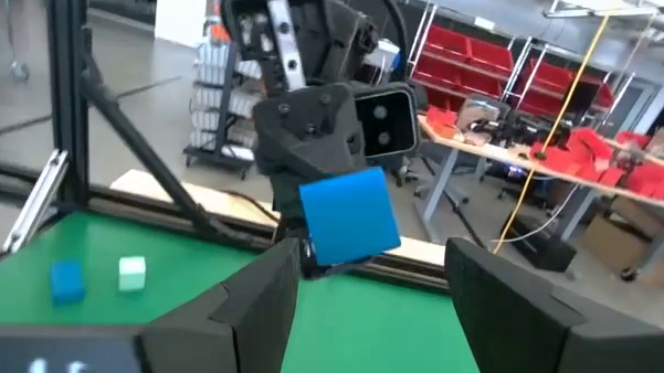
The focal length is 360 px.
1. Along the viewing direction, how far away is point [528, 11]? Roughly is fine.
about 14 ft
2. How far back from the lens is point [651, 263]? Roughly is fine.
about 9 ft
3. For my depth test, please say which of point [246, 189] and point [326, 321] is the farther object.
point [246, 189]
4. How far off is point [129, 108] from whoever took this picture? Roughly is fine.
about 10 ft
